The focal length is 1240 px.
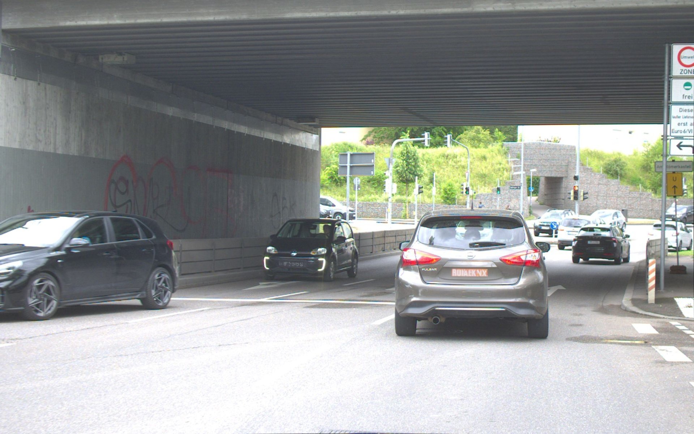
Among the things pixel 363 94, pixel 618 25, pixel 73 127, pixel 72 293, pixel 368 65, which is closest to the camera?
pixel 72 293

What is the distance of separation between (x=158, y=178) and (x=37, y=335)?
1681cm

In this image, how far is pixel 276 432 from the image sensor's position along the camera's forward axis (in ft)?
27.5

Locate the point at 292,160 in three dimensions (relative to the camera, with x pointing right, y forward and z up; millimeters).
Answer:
(-1761, 42264, 1756)

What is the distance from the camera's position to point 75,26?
23645 millimetres

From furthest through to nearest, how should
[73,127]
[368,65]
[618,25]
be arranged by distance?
[368,65] → [73,127] → [618,25]

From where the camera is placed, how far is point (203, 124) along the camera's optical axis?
34.0 metres

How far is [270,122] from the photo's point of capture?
39.9m

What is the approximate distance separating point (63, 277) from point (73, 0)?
890cm

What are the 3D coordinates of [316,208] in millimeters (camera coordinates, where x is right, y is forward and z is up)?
(-1031, 45196, 147)

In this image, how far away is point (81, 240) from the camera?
18609 mm

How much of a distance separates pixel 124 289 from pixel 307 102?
19.8 m

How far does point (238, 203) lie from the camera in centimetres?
3693

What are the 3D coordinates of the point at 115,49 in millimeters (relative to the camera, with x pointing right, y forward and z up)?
(-4882, 26424, 3457)

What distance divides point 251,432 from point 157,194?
23026 mm

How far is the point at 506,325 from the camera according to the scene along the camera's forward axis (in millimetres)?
14124

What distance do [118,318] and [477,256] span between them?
5.88 metres

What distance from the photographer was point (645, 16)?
21754 mm

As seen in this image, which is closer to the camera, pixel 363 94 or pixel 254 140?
pixel 363 94

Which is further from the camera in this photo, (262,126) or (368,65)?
(262,126)

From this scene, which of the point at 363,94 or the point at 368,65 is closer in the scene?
the point at 368,65

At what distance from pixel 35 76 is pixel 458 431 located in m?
18.5

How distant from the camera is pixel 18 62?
24.4 m
